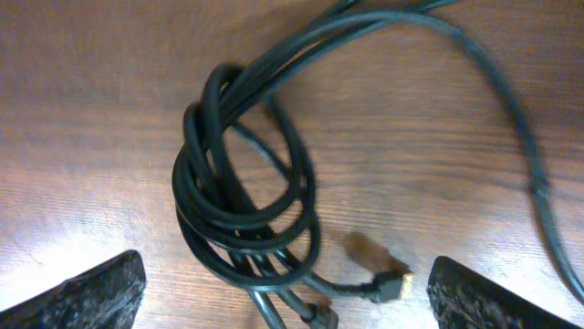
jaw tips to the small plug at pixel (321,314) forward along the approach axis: 4 cm
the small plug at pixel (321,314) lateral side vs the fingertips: right
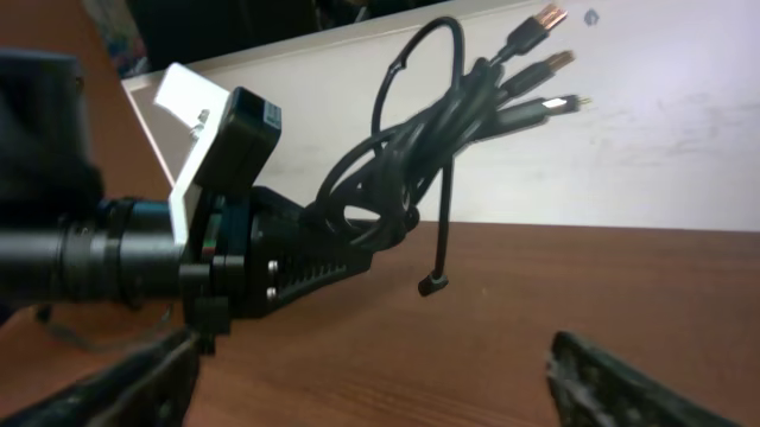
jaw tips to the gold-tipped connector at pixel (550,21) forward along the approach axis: 17 cm
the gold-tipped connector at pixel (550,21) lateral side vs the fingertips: right
